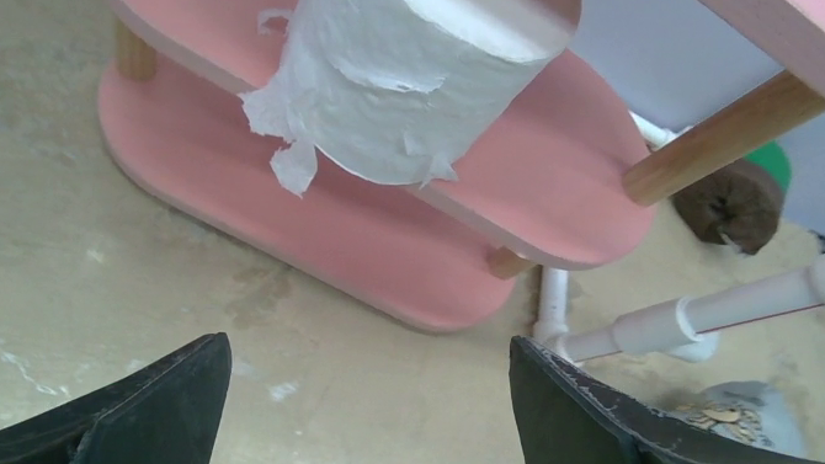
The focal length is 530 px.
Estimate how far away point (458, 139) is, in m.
0.252
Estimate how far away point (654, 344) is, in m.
0.394
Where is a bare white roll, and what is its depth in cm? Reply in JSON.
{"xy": [419, 42], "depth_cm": 19.6}
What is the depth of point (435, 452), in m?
0.448
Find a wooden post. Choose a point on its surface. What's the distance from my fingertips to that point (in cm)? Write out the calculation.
Where the fingertips would meet: at (368, 345), depth: about 14.8 cm
Wooden post: at (781, 104), depth: about 27.1 cm
Forward = object depth - fingertip depth = 27.1 - 14.8 = 12.3 cm
Right of the fingertips: about 20.7 cm
Down from the fingertips: about -10.3 cm
Straight-line distance = sqrt(forward^2 + right^2 + down^2) = sqrt(12.3^2 + 20.7^2 + (-10.3)^2) = 26.2 cm
